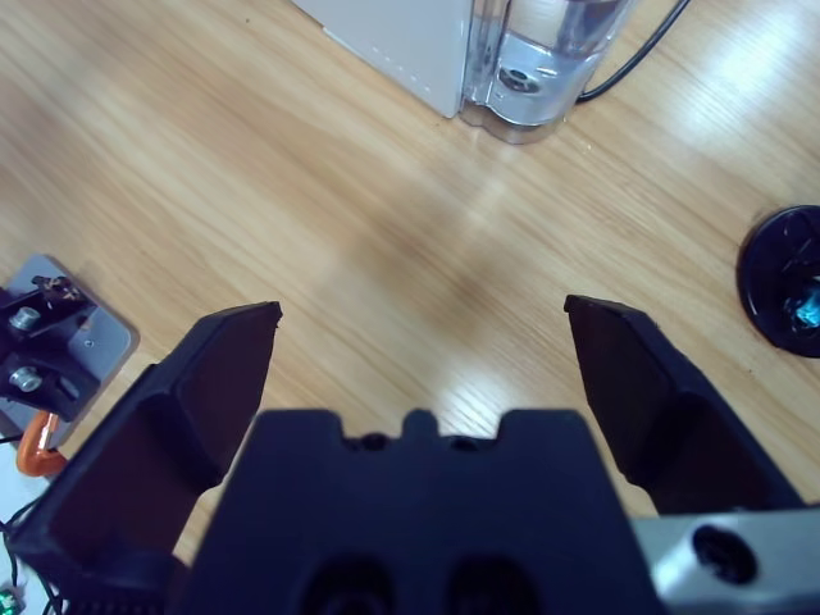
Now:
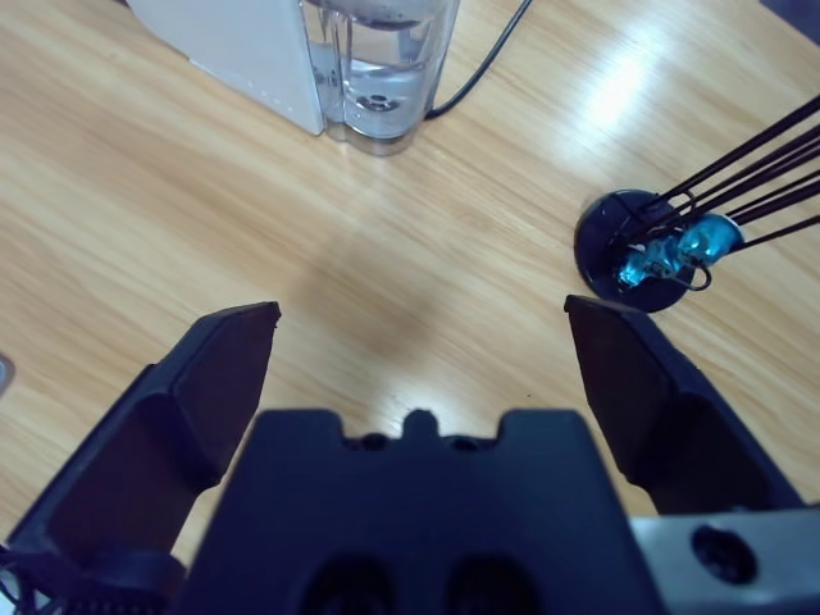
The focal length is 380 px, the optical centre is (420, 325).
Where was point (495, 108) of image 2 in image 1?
[657, 94]
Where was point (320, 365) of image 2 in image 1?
[428, 370]
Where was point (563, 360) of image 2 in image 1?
hidden
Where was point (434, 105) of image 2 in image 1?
[587, 89]
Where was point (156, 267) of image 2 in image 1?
[277, 250]
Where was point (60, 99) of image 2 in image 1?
[193, 66]
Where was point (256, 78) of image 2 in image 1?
[396, 53]
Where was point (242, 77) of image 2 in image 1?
[380, 51]
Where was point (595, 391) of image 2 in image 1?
on the gripper
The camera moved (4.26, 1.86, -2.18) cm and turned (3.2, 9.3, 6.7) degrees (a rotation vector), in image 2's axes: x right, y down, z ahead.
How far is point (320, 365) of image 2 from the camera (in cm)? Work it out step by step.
In image 1: (428, 370)
Lens distortion: small
Corrected for the turn = (428, 370) rotated by (-3.2, -9.3, -6.7) degrees = (372, 395)
Parallax in x = 372 - 320 = 52 px
Pixels from centre = 372 - 420 = -48 px
Depth = (focal length * move right - pixels from centre * move ahead) / parallax = (380 * 4.26 - (-48) * (-2.18)) / 52 = (1618.8 - 104.64) / 52 = 1514.16 / 52 = 29.1 cm
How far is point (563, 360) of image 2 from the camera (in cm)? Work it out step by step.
In image 1: hidden, so can't triangulate
Depth ~ 31.9 cm
